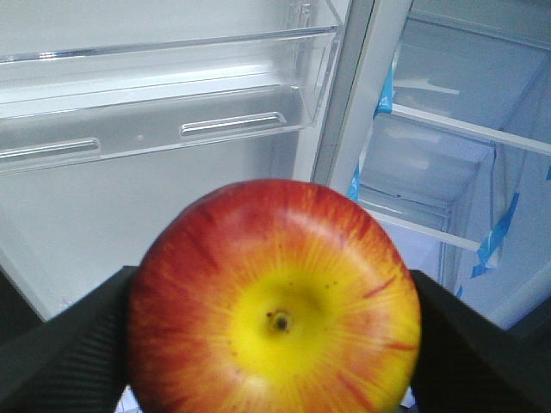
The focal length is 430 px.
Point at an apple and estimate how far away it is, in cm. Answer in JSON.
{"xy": [274, 303], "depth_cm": 9.3}
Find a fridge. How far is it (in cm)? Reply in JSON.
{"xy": [441, 72], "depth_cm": 89.5}
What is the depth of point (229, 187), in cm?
10.7
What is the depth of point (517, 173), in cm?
78.7
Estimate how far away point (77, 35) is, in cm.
30.2
